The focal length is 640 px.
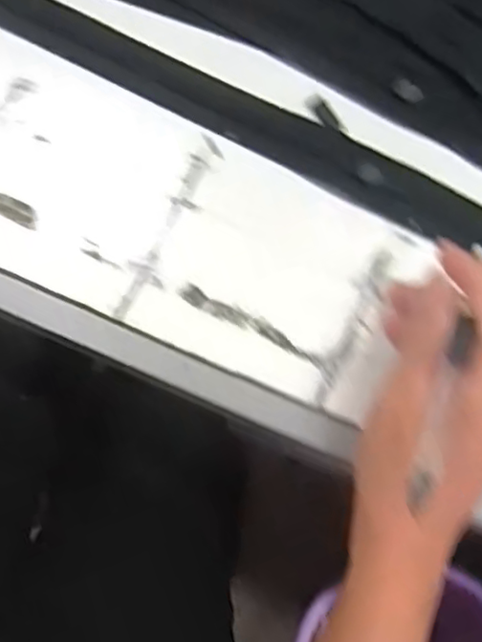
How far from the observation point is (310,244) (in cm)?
35.1

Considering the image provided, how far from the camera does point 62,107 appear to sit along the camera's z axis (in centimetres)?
35.9

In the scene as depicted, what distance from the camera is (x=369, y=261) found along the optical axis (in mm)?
350

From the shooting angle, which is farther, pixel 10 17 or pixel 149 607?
pixel 149 607

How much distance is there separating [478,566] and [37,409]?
2.041 feet

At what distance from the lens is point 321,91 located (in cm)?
36.1

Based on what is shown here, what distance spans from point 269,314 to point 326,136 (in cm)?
10.6

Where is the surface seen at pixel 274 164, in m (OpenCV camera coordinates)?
(0.019, -0.087, 0.354)

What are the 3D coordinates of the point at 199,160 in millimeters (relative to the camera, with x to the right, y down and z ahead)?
(-23, -90, 357)

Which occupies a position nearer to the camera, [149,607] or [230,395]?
[230,395]

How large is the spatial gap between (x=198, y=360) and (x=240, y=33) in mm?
194

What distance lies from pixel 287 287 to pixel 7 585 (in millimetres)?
314

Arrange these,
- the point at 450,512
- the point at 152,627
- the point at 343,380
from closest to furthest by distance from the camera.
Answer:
the point at 450,512, the point at 343,380, the point at 152,627

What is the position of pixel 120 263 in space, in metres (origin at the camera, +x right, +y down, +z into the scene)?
(-0.065, -0.031, 0.345)

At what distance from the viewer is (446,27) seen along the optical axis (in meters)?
0.359

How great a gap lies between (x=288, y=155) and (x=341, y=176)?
3.2 cm

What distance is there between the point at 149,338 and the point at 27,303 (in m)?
0.070

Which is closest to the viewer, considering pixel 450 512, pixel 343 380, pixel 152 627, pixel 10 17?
pixel 450 512

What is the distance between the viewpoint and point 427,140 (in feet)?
1.169

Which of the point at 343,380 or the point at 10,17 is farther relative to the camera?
the point at 10,17

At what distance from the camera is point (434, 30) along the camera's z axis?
0.358 meters

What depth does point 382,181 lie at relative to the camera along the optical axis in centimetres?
35.3

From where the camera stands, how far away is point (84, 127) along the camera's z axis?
35.7 centimetres
